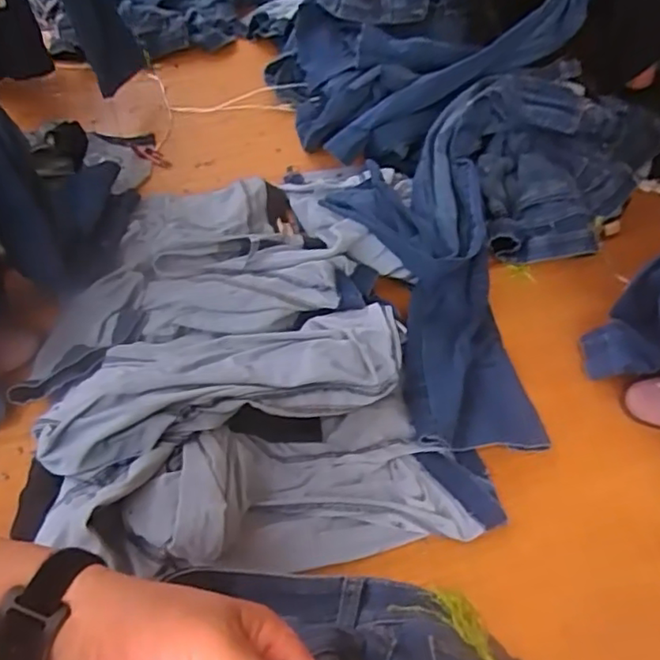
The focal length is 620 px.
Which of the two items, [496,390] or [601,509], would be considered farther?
[496,390]

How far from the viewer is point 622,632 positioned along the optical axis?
0.832 m

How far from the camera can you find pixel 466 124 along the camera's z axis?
4.005 feet

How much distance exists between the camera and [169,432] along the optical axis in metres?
0.793

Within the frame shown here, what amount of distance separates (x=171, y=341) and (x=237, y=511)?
0.980ft

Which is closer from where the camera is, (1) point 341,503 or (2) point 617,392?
(1) point 341,503

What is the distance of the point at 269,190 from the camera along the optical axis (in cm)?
131.7

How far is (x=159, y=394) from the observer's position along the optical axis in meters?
0.773

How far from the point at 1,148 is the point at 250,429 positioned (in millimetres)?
532

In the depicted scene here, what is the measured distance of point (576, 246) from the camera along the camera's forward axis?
1223 millimetres

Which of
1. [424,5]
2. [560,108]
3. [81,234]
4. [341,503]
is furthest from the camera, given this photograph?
[424,5]

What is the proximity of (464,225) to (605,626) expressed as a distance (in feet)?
2.197

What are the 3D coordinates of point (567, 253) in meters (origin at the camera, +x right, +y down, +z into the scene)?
(0.437, -0.140, 1.227)

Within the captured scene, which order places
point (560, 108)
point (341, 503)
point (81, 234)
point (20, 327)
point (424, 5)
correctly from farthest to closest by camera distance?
point (424, 5) → point (560, 108) → point (81, 234) → point (20, 327) → point (341, 503)

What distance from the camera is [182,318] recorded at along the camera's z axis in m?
0.960

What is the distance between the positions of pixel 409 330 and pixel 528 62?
0.655 metres

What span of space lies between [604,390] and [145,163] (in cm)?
105.6

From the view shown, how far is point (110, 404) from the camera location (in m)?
0.755

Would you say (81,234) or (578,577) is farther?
(81,234)

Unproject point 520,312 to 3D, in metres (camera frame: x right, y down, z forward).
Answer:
(0.346, -0.029, 1.193)

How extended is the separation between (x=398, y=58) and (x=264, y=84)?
1.267ft

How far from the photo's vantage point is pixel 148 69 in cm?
158.2

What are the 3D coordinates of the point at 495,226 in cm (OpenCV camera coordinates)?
(30.6, -19.3, 122.7)
